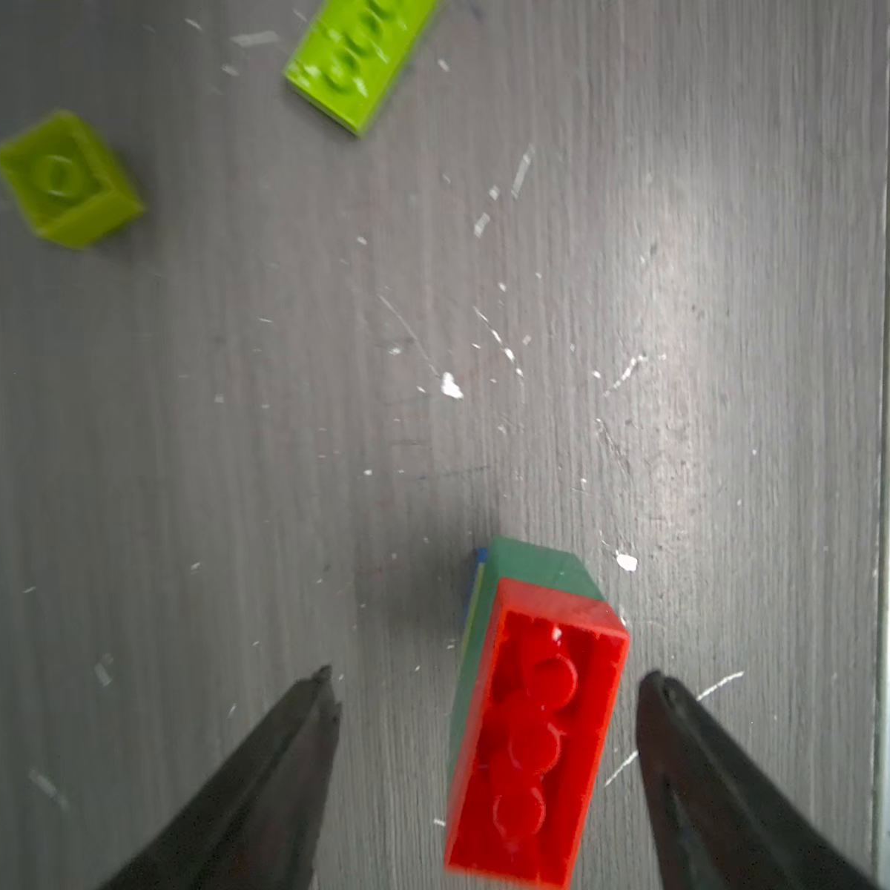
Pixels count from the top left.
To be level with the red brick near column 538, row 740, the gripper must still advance 11 millimetres.
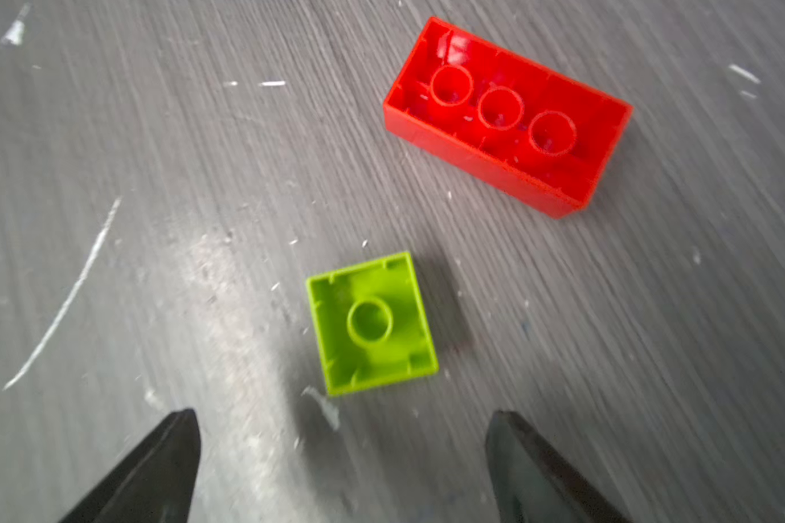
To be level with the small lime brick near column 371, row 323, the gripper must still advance 26 millimetres.
